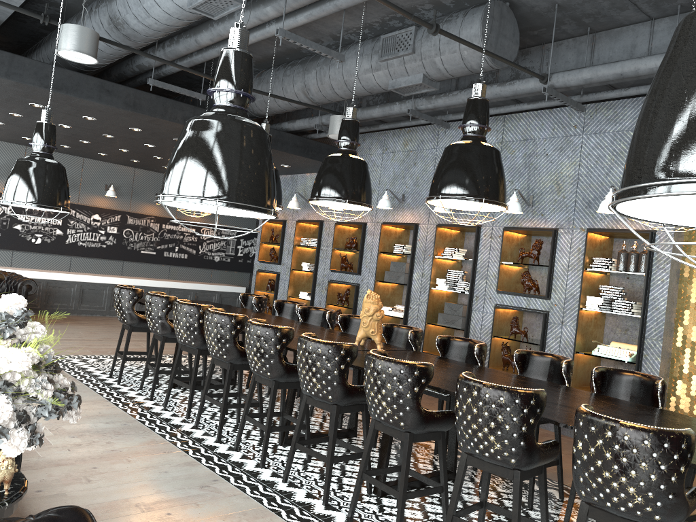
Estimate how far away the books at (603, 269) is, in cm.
679.5
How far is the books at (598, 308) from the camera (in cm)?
678.6
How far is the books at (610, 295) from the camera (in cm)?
667.4
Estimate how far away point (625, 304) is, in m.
6.58
